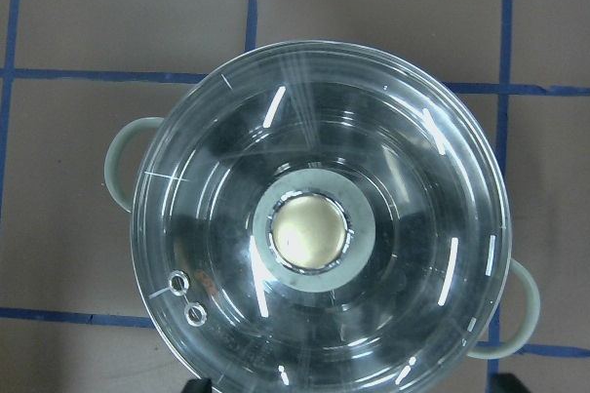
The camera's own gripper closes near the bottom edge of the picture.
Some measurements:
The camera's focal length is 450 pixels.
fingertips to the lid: 8.8 centimetres
